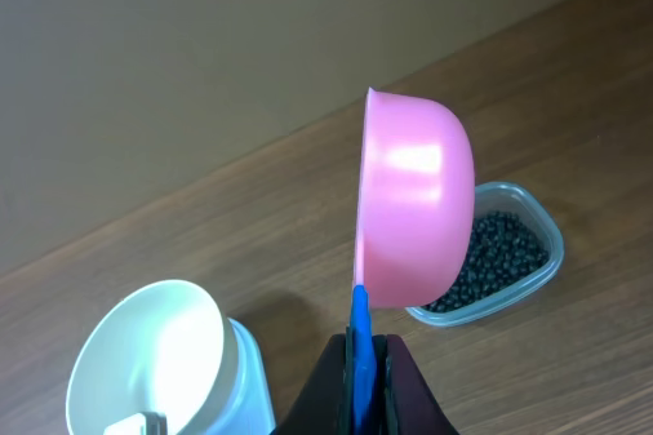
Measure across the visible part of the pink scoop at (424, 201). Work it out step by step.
Actual span ≈ 3.1 cm
Edge pixels: (358, 197), (473, 205)
Apparent span = sqrt((473 - 358)^2 + (205 - 197)^2) = 115 px
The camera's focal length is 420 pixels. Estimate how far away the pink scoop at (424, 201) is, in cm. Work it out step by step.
Depth = focal length * actual span / apparent span = 420 * 3.1 / 115 = 11.3 cm
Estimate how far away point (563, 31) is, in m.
0.632
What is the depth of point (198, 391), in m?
0.435
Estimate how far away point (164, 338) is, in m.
0.463
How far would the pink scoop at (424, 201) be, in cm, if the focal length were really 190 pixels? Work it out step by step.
Depth = focal length * actual span / apparent span = 190 * 3.1 / 115 = 5.1 cm
